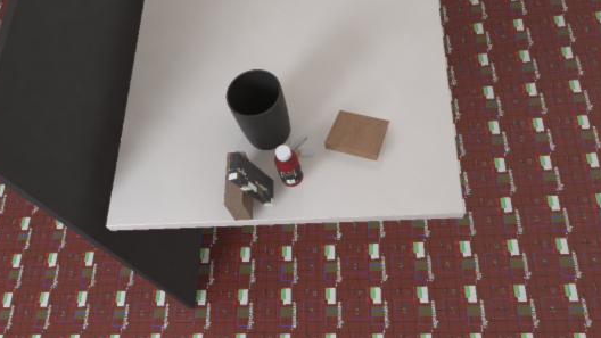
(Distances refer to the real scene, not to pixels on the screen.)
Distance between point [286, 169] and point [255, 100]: 0.21 m
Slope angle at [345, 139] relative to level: 16°
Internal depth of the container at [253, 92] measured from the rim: 0.16 m
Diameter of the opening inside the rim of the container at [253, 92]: 0.11 m
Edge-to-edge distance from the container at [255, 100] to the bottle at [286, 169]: 0.05 m
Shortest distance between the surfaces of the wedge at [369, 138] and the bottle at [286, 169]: 0.07 m
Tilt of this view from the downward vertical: 27°
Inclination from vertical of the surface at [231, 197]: 89°
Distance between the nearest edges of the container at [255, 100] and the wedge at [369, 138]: 0.09 m
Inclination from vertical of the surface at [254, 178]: 17°
